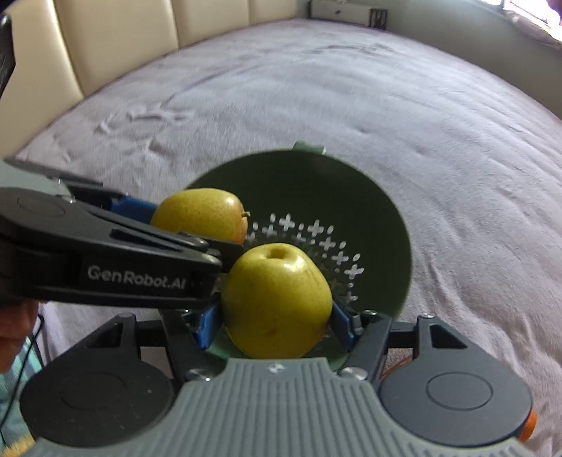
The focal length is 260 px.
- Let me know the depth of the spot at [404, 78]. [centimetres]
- Roughly 56.1 centimetres from the viewpoint.
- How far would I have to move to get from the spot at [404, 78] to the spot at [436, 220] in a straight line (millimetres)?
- About 521 millimetres apart.
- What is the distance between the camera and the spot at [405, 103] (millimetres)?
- Around 465 millimetres.
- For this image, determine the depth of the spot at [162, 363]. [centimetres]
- I'd say 19.1 centimetres.
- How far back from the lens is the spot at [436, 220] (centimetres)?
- It's about 27.8 centimetres away.
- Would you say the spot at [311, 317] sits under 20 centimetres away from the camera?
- yes
